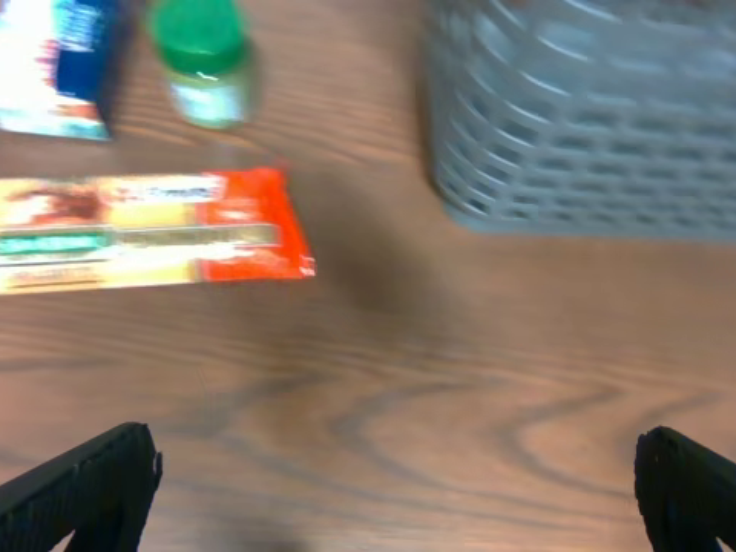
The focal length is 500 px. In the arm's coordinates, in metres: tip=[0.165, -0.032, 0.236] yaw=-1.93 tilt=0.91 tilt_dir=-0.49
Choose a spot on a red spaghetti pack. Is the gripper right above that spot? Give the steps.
Red spaghetti pack: pixel (20, 235)
Where the gripper would land: (326, 491)
Error right in the image: about -0.209 m
Error up in the image: about 0.148 m
Image right, in the arm's axes = (cos(yaw), sin(yaw)) = (cos(-1.93), sin(-1.93)) = (-0.352, -0.936)
Image up, in the arm's axes = (-sin(yaw), cos(yaw)) = (0.936, -0.352)
Move = error right * image right + error up * image up = -0.209 * (-0.352, -0.936) + 0.148 * (0.936, -0.352) = (0.212, 0.144) m
Goal = tip + move = (0.165, -0.032) + (0.212, 0.144) = (0.377, 0.112) m
Distance to move = sqrt(0.212^2 + 0.144^2) = 0.256 m
Lined up (within 0.02 m)? 0.256 >= 0.02, so no
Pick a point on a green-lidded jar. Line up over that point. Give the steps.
Green-lidded jar: pixel (198, 25)
Where the gripper would land: (326, 491)
Error right in the image: about -0.114 m
Error up in the image: about 0.294 m
Image right, in the arm's axes = (cos(yaw), sin(yaw)) = (cos(-1.93), sin(-1.93)) = (-0.352, -0.936)
Image up, in the arm's axes = (-sin(yaw), cos(yaw)) = (0.936, -0.352)
Move = error right * image right + error up * image up = -0.114 * (-0.352, -0.936) + 0.294 * (0.936, -0.352) = (0.315, 0.003) m
Goal = tip + move = (0.165, -0.032) + (0.315, 0.003) = (0.480, -0.029) m
Distance to move = sqrt(0.315^2 + 0.003^2) = 0.315 m
Lined up to begin with (within 0.02 m)? 0.315 >= 0.02, so no
